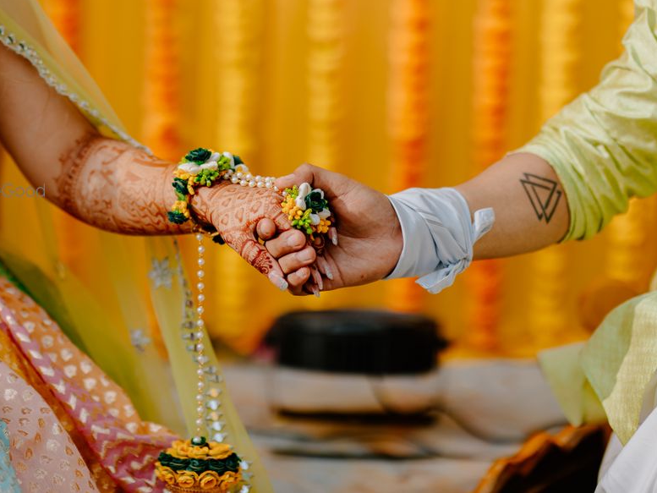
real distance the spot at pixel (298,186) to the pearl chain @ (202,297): 0.13 m
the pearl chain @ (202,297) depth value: 1.21 m
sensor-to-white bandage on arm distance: 1.21 m
